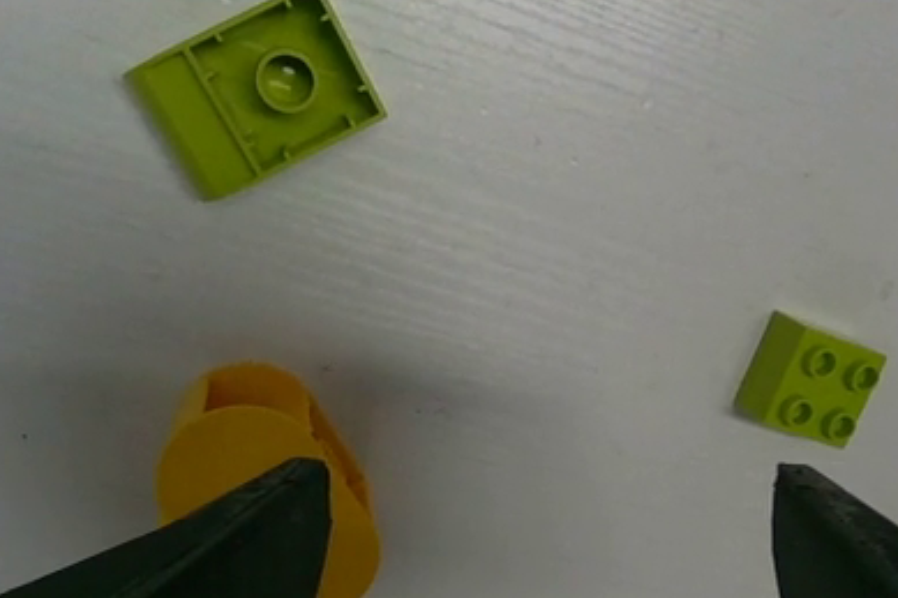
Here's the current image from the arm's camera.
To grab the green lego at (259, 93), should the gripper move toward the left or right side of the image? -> Left.
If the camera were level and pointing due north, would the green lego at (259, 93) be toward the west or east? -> West.
